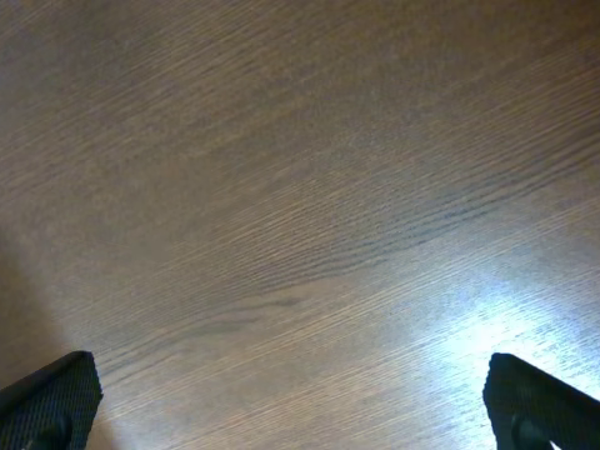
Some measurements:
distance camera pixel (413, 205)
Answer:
306 mm
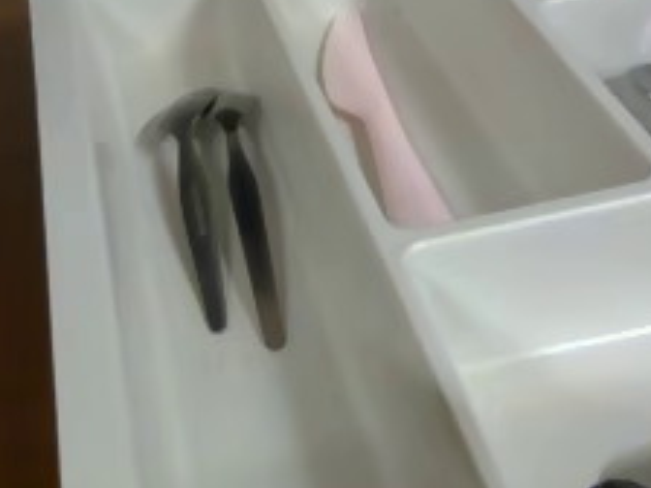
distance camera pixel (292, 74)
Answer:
334 mm
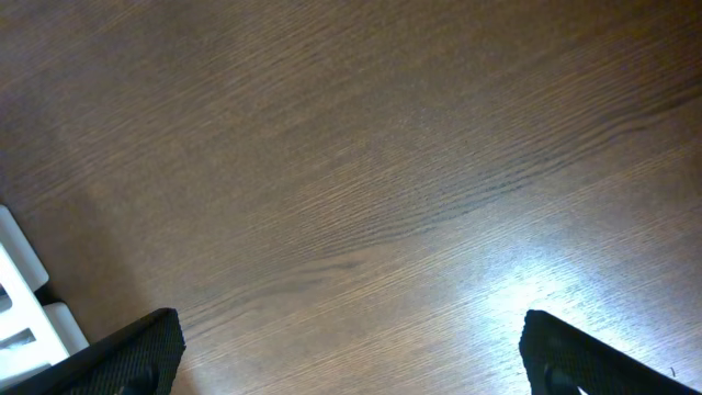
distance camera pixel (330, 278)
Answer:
321 mm
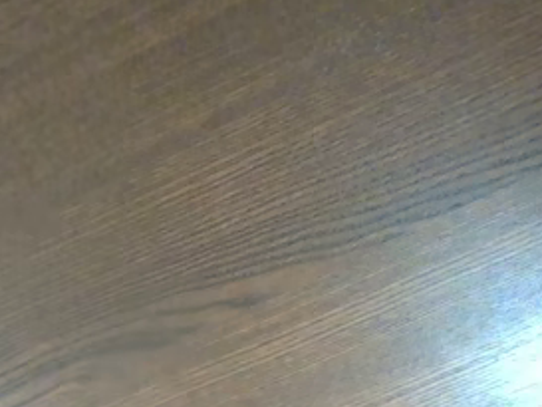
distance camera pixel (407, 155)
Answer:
307 mm
